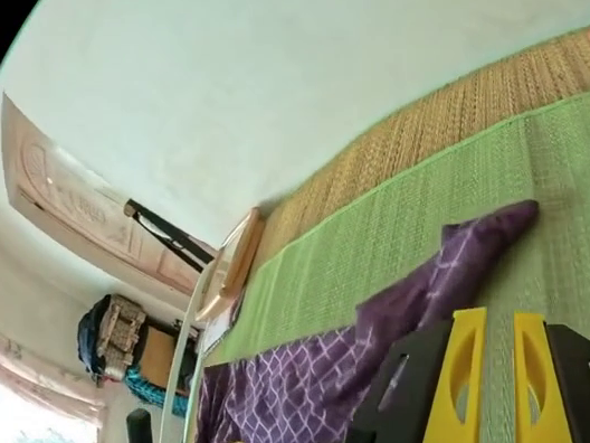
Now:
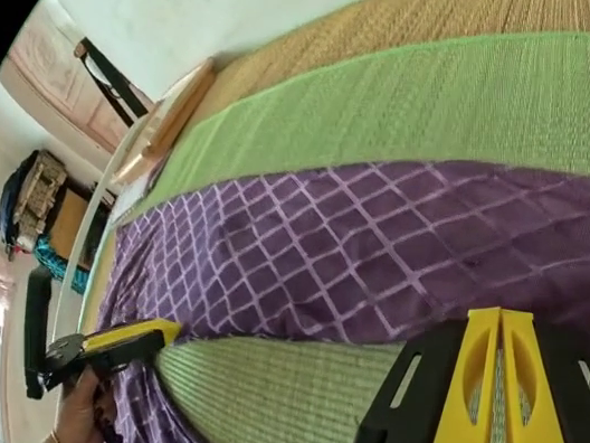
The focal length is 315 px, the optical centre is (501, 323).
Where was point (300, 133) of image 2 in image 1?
[340, 264]
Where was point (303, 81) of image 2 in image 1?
[333, 220]
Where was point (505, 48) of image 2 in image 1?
[463, 155]
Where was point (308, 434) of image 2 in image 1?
out of view
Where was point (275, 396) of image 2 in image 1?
out of view
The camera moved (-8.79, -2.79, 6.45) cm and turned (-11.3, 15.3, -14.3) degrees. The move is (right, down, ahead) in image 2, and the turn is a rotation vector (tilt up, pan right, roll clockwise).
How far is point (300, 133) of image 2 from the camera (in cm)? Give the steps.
Same point in image 1: (340, 264)
Lens distortion: too large to triangulate
Depth ~ 28.5 cm
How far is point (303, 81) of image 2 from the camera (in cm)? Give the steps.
Same point in image 1: (333, 220)
Lens distortion: too large to triangulate
Depth ~ 31.8 cm
